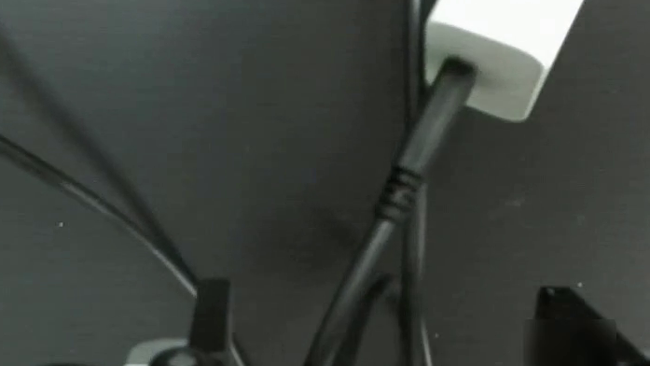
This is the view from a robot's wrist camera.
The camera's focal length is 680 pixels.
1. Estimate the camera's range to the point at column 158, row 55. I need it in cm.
19.5
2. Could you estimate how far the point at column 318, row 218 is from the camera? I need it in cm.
22.0
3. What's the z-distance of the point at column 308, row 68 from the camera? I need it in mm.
197
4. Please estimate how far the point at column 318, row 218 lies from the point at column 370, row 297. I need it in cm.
3.5
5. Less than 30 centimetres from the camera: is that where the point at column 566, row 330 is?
yes
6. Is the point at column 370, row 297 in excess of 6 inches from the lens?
yes
